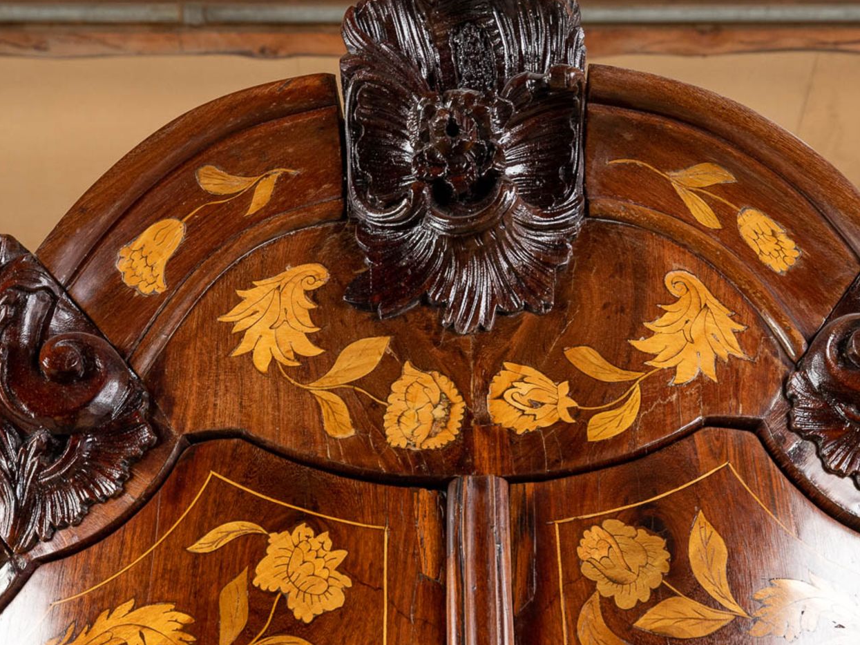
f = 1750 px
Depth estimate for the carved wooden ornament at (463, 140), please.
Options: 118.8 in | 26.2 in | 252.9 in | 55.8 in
55.8 in

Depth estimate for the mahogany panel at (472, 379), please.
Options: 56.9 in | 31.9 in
56.9 in

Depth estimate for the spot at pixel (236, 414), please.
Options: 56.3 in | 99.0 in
56.3 in

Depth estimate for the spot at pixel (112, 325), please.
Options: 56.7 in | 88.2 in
56.7 in

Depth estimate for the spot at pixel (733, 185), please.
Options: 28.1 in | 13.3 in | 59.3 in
59.3 in

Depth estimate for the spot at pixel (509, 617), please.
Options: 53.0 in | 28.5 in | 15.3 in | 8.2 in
53.0 in

